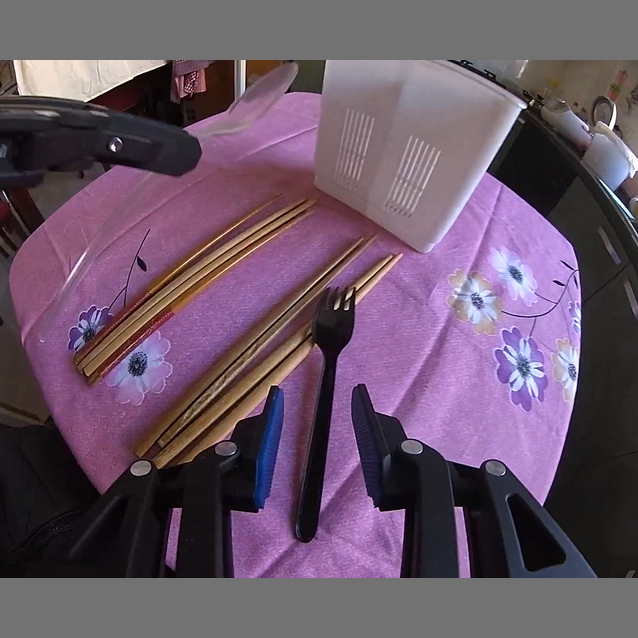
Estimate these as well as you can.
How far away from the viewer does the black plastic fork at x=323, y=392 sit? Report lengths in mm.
The estimated depth of the black plastic fork at x=323, y=392 from the camera is 163 millimeters.
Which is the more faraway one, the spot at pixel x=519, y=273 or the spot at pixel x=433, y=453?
Seen from the camera, of the spot at pixel x=519, y=273 and the spot at pixel x=433, y=453 the further one is the spot at pixel x=519, y=273.
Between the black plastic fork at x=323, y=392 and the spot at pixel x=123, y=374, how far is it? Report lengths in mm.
From the spot at pixel x=123, y=374 to the black plastic fork at x=323, y=392 it is 135 millimeters.
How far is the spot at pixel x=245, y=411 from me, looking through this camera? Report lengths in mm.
The camera is separated from the spot at pixel x=245, y=411 by 156 millimeters.
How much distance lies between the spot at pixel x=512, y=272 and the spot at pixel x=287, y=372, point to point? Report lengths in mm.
The vector from the spot at pixel x=512, y=272 to the spot at pixel x=287, y=372 has a length of 251 millimeters.
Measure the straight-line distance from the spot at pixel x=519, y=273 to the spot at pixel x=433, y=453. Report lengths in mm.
In the real scene, the spot at pixel x=519, y=273 and the spot at pixel x=433, y=453 are separated by 267 millimeters, point to point.
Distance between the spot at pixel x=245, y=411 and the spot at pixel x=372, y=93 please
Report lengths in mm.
The vector from the spot at pixel x=245, y=411 to the spot at pixel x=372, y=93 has a length of 226 millimeters.
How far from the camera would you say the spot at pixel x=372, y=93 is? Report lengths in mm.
The spot at pixel x=372, y=93 lies at roughly 147 millimeters from the camera.
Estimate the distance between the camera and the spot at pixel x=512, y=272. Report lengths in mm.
The picture puts the spot at pixel x=512, y=272 at a depth of 246 millimeters.
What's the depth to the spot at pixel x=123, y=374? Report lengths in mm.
From the lens, the spot at pixel x=123, y=374 is about 154 millimeters away.
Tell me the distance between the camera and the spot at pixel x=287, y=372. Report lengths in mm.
The distance from the camera to the spot at pixel x=287, y=372 is 170 millimeters.
